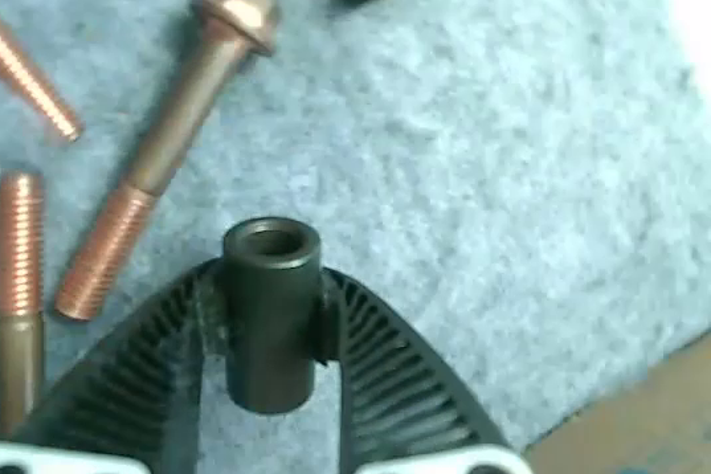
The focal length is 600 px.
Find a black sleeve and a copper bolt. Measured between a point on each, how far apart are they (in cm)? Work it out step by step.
Black sleeve: at (272, 334), depth ≈ 10.9 cm
Copper bolt: at (175, 134), depth ≈ 12.0 cm
Difference across the image ≈ 4.2 cm
Depth difference = 12.0 − 10.9 = 1.1 cm
Total distance = √(difference across the image² + depth difference²) = √(4.2² + 1.1²) = 4.3 cm
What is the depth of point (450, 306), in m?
0.147
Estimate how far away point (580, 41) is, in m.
0.153
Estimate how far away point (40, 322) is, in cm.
11.9
